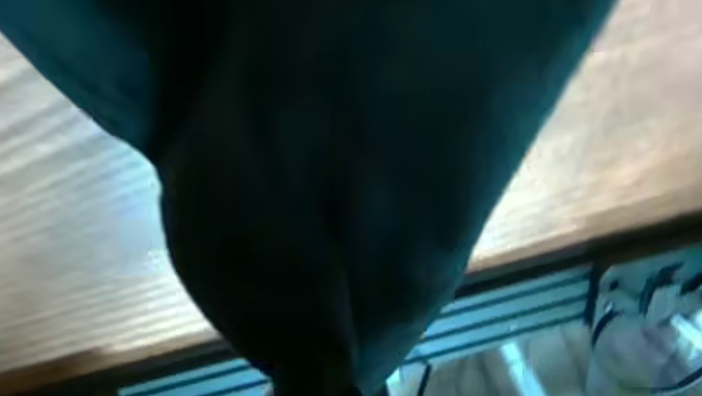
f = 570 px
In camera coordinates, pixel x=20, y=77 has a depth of 0.226m.
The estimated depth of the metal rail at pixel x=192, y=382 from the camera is 0.348m.
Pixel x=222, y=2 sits 0.222m from the camera.
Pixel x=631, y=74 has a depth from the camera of 0.289m.
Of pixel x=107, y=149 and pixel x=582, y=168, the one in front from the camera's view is pixel x=107, y=149.
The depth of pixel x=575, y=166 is 0.322m.
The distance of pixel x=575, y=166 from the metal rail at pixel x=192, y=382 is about 0.261m.
